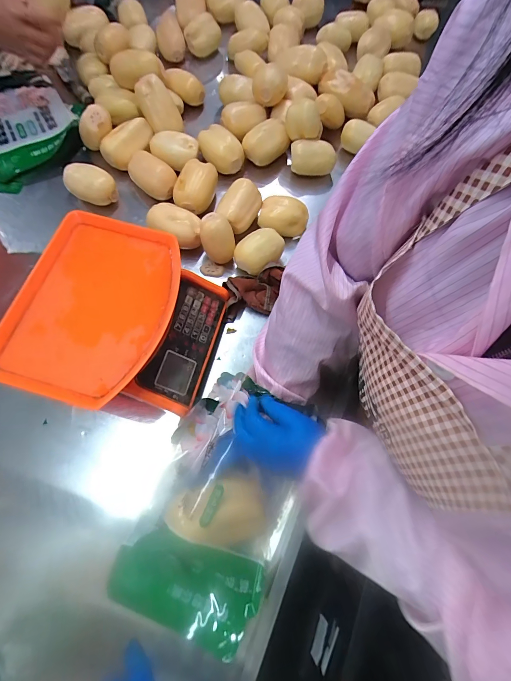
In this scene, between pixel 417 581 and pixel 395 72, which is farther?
pixel 395 72

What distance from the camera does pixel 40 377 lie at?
1.405 feet

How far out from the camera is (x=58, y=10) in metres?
0.629

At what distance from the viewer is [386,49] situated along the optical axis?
0.775 metres

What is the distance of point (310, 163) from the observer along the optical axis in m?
0.682

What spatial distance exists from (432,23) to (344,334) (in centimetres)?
98.9

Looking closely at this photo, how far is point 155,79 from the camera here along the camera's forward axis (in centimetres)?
64.7

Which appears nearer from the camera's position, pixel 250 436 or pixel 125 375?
pixel 250 436

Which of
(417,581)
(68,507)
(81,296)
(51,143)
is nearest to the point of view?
(417,581)

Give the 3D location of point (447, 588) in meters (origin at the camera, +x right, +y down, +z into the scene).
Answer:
(0.160, 0.207, 0.262)

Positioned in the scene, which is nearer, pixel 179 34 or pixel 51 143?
pixel 51 143

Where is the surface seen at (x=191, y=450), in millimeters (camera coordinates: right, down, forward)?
(-104, 179, 511)

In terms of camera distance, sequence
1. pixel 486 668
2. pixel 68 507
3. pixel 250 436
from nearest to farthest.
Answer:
pixel 486 668
pixel 250 436
pixel 68 507

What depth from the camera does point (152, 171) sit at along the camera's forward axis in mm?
637

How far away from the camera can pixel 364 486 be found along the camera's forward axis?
31.7 centimetres

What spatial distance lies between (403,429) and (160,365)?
0.356 m

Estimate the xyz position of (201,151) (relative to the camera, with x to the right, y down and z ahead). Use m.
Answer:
(-0.113, -0.395, 0.658)

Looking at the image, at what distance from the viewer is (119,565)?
1.453 ft

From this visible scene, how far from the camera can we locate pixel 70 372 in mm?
434

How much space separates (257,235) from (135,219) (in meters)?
0.272

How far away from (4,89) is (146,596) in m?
1.053

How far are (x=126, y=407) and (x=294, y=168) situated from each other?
0.598m

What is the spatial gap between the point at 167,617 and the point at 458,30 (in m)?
0.667
